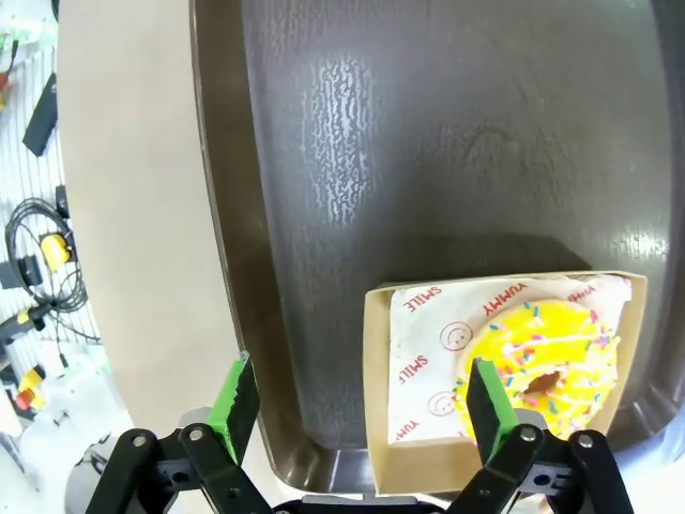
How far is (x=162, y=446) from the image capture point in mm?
92

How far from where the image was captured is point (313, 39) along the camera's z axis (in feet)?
1.074

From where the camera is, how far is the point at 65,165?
0.401m

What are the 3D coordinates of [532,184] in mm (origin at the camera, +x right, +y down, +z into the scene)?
(190, -82, 353)

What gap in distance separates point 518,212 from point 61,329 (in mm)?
830

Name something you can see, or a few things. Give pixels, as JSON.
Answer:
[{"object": "yellow sprinkled donut", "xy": [541, 369]}]

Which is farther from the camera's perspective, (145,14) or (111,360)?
(111,360)

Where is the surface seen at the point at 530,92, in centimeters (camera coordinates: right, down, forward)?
(18.5, -17.3, 32.7)

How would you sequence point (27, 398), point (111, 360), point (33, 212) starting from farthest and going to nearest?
point (27, 398), point (33, 212), point (111, 360)

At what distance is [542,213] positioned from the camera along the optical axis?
35.9cm

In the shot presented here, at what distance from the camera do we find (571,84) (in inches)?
12.57

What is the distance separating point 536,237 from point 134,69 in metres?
0.486

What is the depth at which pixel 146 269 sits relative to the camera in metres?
0.437

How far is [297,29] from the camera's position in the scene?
0.325 metres

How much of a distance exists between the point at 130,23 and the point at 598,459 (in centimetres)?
53.8

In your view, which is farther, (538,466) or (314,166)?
(314,166)

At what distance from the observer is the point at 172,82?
36.7 cm

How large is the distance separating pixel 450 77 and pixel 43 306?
0.793m
